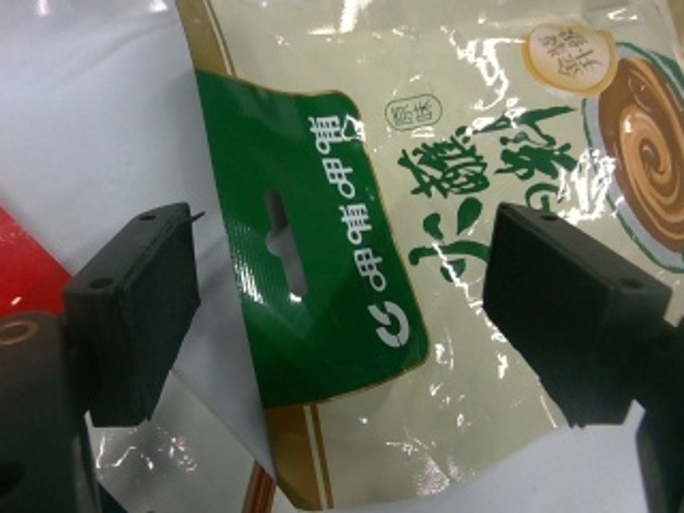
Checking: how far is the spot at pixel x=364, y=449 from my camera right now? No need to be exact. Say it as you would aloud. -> five inches
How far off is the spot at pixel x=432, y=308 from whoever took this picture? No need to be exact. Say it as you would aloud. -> five inches
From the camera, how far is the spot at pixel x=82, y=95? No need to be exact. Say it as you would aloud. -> four inches
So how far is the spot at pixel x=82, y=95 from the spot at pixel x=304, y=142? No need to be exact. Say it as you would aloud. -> two inches
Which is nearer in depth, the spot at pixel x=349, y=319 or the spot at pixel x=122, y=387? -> the spot at pixel x=122, y=387
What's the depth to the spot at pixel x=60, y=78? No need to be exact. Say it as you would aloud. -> four inches
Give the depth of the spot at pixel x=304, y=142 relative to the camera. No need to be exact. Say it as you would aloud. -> five inches
